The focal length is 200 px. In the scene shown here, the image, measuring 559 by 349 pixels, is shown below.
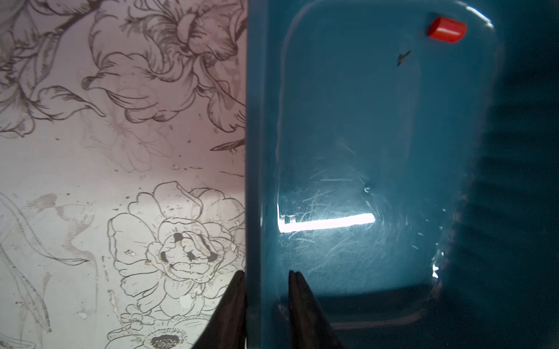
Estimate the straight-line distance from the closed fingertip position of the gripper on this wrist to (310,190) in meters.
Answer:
0.062

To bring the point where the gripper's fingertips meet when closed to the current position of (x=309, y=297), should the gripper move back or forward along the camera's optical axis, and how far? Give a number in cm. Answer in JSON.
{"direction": "back", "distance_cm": 2.1}

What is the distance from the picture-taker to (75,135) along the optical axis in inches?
4.76

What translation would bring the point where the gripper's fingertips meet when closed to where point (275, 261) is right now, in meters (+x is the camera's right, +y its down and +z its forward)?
(0.004, 0.011, 0.050)

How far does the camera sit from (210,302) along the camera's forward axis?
0.512 feet

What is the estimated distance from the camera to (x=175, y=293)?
152 mm

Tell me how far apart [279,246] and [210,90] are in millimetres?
109

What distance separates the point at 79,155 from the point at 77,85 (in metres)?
0.040

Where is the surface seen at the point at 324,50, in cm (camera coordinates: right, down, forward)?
(3.2, -6.7, 11.6)

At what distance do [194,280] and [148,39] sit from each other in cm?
15.4

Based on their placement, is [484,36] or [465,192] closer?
[484,36]

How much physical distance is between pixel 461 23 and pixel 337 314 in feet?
0.676

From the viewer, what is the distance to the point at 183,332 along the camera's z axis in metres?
0.161

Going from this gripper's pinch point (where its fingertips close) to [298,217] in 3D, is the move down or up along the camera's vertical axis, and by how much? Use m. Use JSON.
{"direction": "up", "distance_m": 0.019}

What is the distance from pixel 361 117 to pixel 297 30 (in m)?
0.063

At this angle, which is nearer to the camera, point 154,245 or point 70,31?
point 70,31

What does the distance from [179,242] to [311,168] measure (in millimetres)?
106

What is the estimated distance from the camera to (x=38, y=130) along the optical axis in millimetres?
119

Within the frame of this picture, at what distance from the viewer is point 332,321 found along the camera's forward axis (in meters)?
0.163

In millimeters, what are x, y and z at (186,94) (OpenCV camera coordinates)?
(-50, -44, 120)

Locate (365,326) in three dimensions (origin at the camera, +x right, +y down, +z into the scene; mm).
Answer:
(81, 122, 165)

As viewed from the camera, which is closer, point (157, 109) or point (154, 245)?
point (157, 109)

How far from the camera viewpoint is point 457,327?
5.98 inches

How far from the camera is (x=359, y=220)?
14.4 cm

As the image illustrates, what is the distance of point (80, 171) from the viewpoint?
4.97 inches
